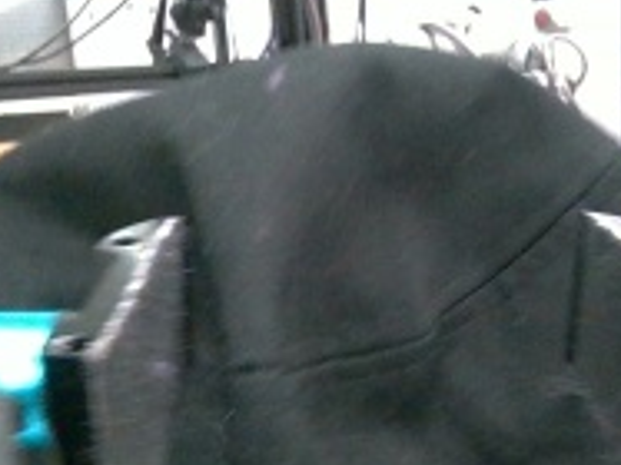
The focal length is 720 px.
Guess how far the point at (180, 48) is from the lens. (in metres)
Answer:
1.27
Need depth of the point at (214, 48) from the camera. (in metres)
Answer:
1.27
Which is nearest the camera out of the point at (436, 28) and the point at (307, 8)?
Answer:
point at (307, 8)
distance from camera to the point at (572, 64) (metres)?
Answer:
3.29
